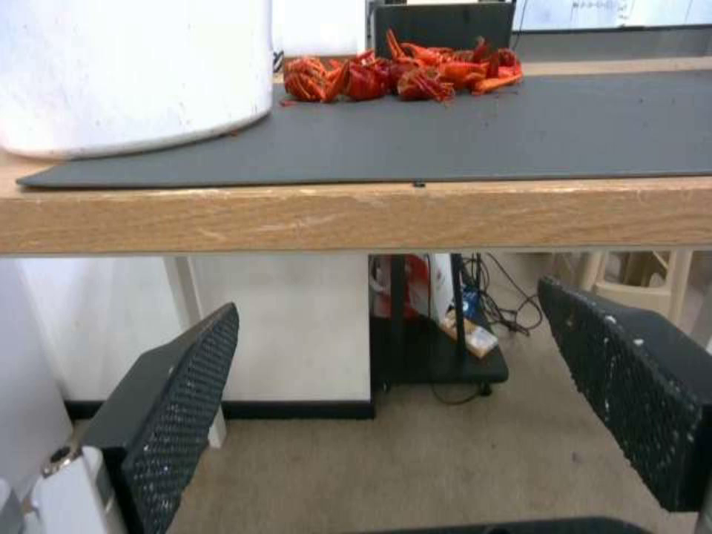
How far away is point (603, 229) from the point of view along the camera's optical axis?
16.4 centimetres

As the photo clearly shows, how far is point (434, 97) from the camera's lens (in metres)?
0.342

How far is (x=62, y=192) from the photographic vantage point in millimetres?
174

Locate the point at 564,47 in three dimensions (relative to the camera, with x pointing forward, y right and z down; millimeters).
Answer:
(2569, 1499, -1202)

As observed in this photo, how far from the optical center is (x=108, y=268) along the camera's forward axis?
3.293 ft

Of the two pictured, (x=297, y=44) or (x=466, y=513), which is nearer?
(x=297, y=44)

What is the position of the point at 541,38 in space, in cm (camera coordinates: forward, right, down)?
(254.7, 132.1, -123.9)

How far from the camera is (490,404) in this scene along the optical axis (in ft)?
3.785

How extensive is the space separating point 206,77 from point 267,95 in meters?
0.064

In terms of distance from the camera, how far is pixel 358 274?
0.965 m

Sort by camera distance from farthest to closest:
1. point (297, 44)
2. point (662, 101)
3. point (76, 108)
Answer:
1. point (297, 44)
2. point (662, 101)
3. point (76, 108)

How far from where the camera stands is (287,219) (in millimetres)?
168

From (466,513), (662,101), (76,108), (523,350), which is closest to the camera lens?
(76,108)

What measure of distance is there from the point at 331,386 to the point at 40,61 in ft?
3.204

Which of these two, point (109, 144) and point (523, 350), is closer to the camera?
point (109, 144)

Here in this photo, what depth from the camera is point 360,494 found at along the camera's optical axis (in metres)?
0.947

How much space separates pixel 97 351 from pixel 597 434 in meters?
1.530

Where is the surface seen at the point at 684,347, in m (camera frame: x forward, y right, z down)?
(0.078, 0.072, 0.013)

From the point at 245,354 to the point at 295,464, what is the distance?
27.9 cm

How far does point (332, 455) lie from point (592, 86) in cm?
90.1

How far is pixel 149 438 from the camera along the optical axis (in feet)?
0.240

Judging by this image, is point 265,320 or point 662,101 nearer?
point 662,101

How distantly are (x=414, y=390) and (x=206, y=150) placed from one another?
1085mm
